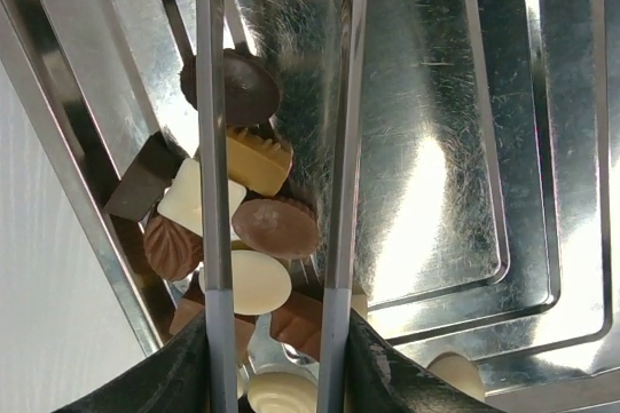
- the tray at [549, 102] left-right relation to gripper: Right
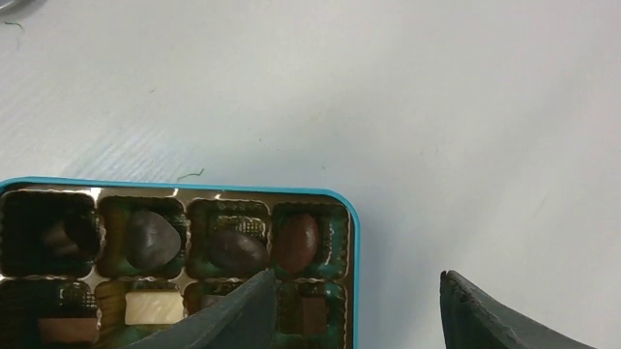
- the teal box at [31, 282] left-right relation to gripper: Left
